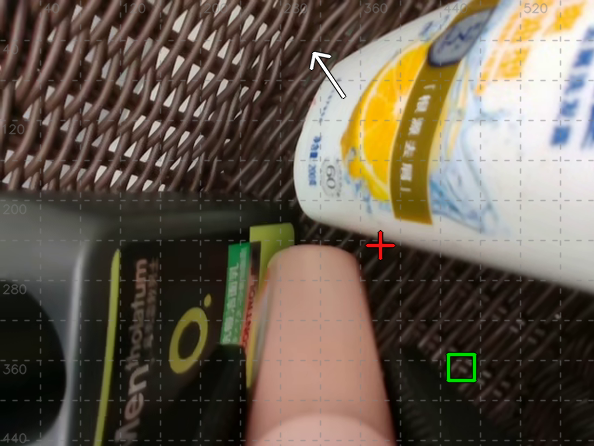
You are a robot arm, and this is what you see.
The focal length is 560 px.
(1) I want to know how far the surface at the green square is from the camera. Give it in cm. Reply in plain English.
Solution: 20.4 centimeters.
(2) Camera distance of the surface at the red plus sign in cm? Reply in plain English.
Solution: Maybe 21.5 centimeters.
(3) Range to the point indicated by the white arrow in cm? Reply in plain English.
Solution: 21.8 centimeters or so.
